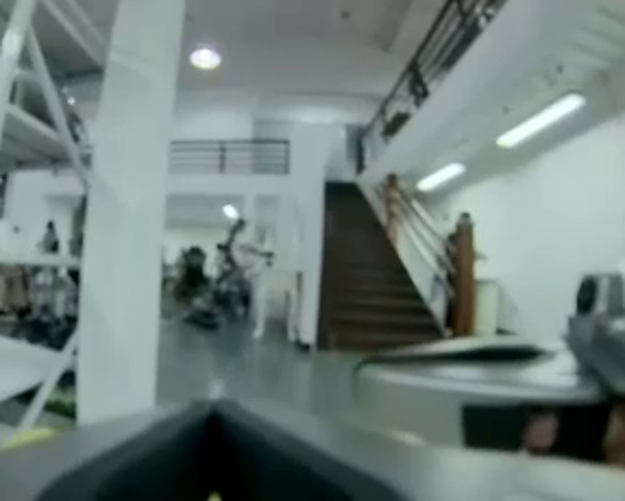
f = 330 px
Between point (345, 269) and point (131, 14), the more distant from the lens is point (345, 269).
Subtracting the depth of point (22, 9) from that of point (181, 316) gives 11.5ft.
When point (164, 9) and point (179, 229) are compared by distance to the camera, the closer is point (164, 9).
Seen from the camera, point (192, 64) lies at a depth of 19.4ft.
A string stretched from point (22, 9) to point (181, 316) would measure 13.0ft.
